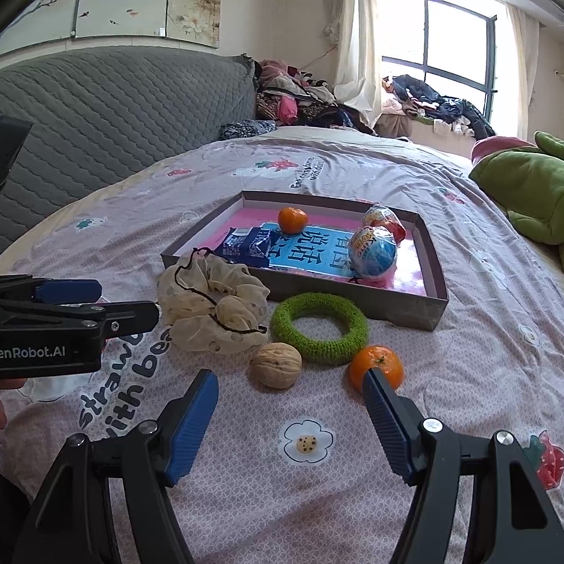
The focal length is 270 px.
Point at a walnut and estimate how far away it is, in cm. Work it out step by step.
Position in the image: (275, 365)
Opposite edges: (249, 364), (302, 367)
Apparent size = sqrt((302 - 249)**2 + (367 - 364)**2) = 53 px
Physical size ~ 3.6 cm
Distance from the camera = focal length * physical size / apparent size = 270 * 3.6 / 53 = 18.3 cm
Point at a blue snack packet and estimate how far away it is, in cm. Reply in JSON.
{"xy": [247, 247], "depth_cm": 28.5}
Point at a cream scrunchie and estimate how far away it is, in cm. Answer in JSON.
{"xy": [212, 304], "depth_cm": 19.5}
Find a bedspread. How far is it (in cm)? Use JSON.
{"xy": [490, 356], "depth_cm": 20.1}
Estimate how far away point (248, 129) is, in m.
1.150
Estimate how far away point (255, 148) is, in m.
0.796
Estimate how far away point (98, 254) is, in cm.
32.6
